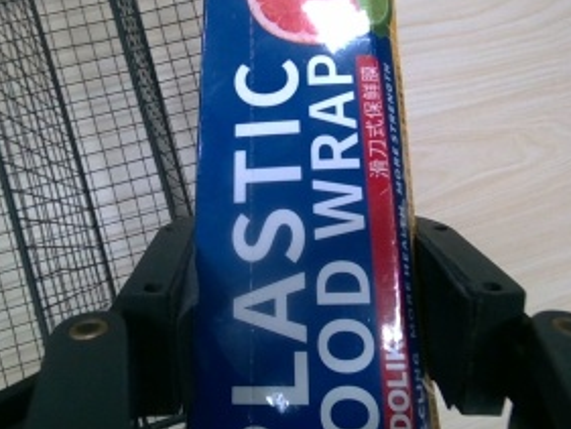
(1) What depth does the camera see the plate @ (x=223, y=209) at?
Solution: I can't find the plate in this picture.
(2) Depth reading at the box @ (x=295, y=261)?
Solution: 85 mm.
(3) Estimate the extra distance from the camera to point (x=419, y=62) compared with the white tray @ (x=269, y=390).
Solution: This image doesn't seem to have a white tray in it.
